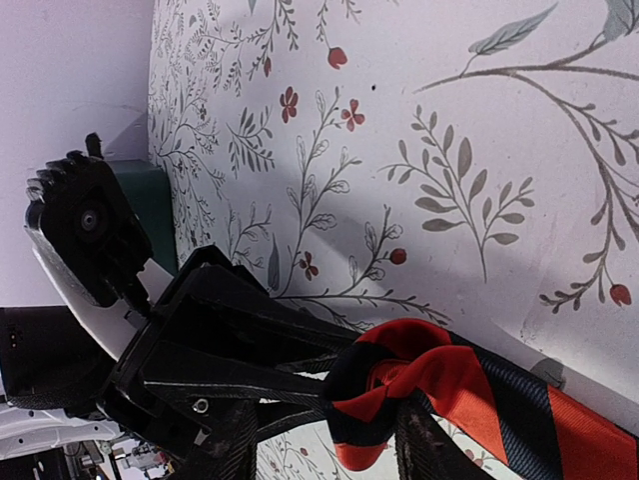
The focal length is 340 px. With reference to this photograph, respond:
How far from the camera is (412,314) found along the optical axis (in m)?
0.118

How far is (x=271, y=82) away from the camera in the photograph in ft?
0.542

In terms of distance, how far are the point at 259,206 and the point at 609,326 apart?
178 millimetres

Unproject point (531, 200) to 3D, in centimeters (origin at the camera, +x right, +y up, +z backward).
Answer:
(5.5, 1.0, -7.8)

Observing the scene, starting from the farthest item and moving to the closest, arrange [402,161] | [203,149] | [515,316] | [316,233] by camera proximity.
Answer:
1. [203,149]
2. [316,233]
3. [402,161]
4. [515,316]

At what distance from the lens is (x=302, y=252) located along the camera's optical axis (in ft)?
0.554

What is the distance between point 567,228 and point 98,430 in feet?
1.646

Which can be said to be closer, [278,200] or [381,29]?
[381,29]

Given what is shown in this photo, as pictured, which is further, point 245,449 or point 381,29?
point 381,29

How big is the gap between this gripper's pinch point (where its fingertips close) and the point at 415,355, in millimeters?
36

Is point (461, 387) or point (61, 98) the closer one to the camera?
point (461, 387)

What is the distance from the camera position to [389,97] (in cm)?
10.9

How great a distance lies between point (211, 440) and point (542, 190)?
10.3cm

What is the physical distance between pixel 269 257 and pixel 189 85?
0.189m

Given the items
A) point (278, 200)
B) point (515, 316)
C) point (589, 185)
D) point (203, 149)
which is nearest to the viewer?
point (589, 185)

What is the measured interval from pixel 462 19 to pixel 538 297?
8.3 cm

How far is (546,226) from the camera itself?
75 mm

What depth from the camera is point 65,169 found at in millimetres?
88

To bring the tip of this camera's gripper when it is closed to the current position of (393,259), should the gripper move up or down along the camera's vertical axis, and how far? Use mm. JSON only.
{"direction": "up", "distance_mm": 44}

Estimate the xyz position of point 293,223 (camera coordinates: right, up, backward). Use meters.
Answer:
(-0.014, 0.007, -0.171)

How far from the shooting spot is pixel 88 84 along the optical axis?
0.414 metres

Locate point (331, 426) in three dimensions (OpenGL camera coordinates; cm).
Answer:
(0.3, -5.5, -9.0)

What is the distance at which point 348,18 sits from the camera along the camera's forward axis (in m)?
0.115

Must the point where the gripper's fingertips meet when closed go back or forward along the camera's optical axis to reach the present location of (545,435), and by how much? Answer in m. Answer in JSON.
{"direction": "back", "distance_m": 0.021}

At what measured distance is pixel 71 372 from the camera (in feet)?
0.482

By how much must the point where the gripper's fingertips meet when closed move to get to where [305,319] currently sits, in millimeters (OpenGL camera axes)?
(-7, 23, -26)

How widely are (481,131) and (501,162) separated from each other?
0.011 metres
